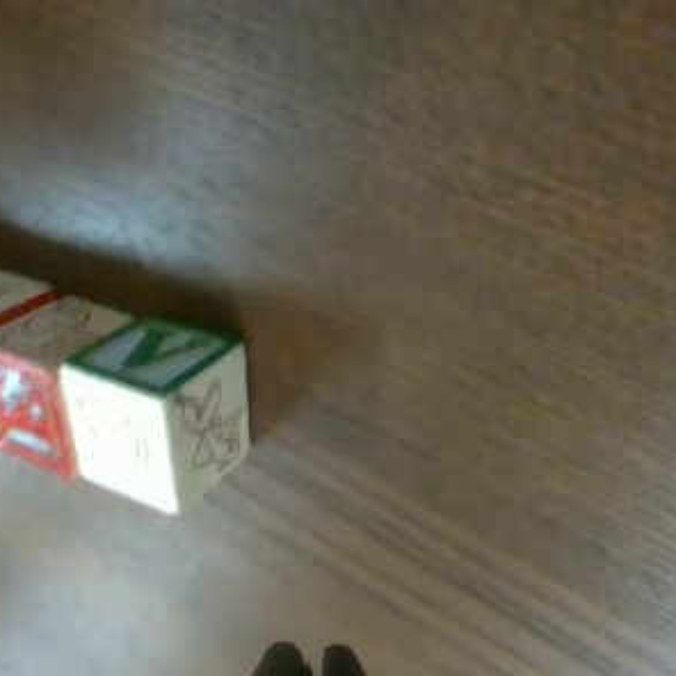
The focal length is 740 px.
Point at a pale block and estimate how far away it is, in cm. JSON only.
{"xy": [154, 384], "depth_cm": 15.0}
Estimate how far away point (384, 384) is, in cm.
15.3
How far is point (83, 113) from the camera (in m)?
0.160
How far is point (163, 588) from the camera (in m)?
0.236
